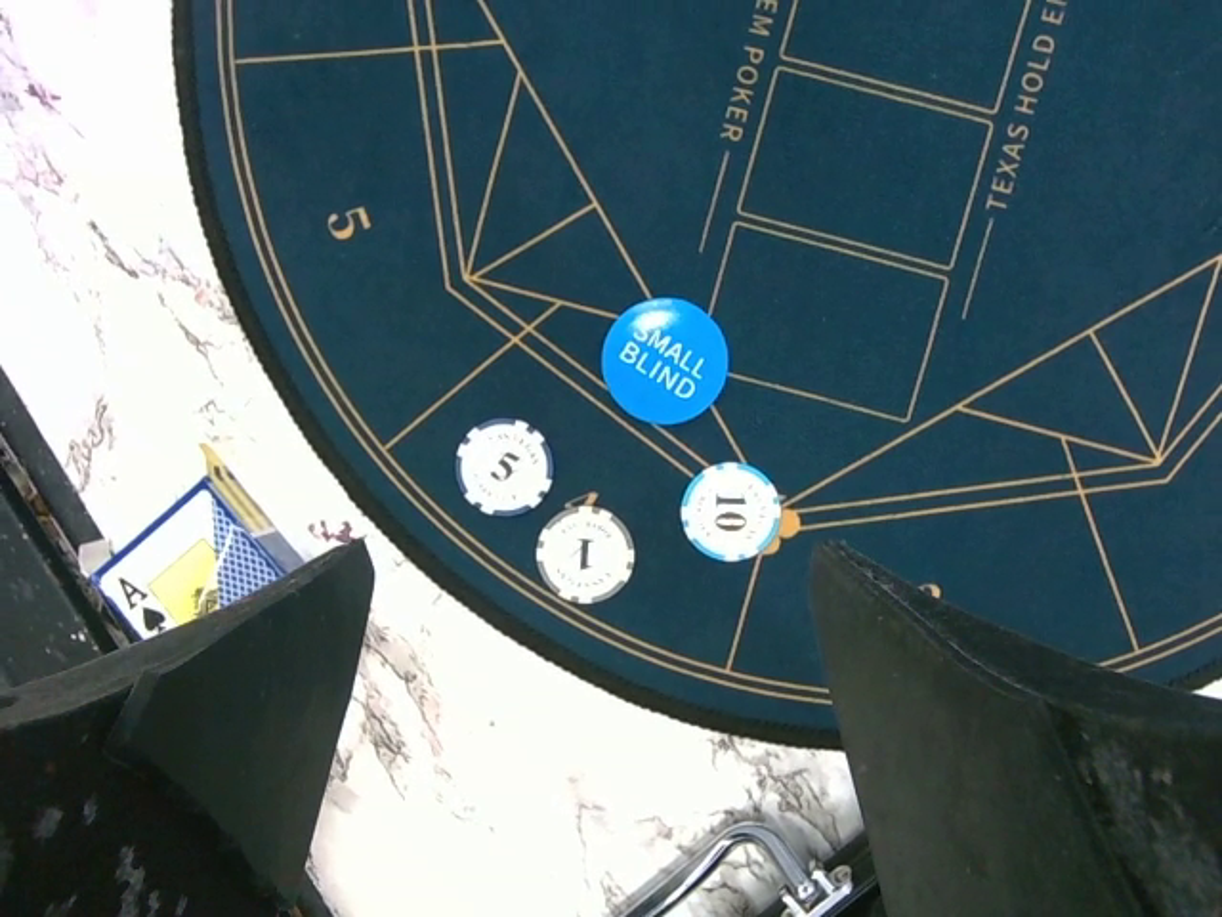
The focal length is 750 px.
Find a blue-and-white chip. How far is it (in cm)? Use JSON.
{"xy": [732, 501], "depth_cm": 30.3}
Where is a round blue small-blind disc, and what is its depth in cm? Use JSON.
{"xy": [663, 348], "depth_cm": 29.7}
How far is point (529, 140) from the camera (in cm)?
29.9
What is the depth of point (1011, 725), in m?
0.072
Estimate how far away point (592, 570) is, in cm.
30.6
